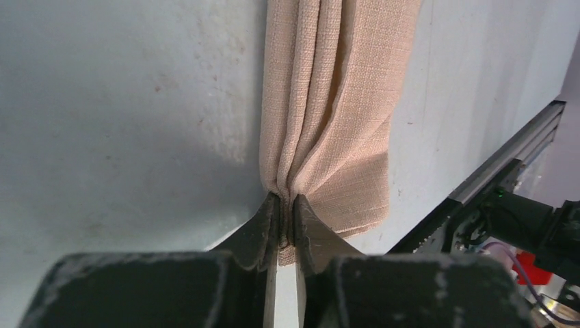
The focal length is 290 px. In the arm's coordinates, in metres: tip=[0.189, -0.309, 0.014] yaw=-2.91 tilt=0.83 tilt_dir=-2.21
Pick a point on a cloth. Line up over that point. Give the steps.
Cloth: pixel (339, 42)
Going straight down, the gripper lands at: (279, 194)
Error right in the image ≈ 0.023 m
Error up in the image ≈ 0.074 m
Image right, in the arm's axes = (cos(yaw), sin(yaw)) = (cos(-2.91), sin(-2.91)) = (-0.973, -0.230)
Image up, in the arm's axes = (-sin(yaw), cos(yaw)) = (0.230, -0.973)
Move = error right · image right + error up · image up = 0.023 · (-0.973, -0.230) + 0.074 · (0.230, -0.973) = (-0.005, -0.077) m
New position = tip + move = (0.189, -0.309) + (-0.005, -0.077) = (0.184, -0.386) m
Distance to move = √((-0.005)² + (-0.077)²) = 0.077 m
Lined up to begin with (within 0.02 m)? 0.077 ≥ 0.02, so no
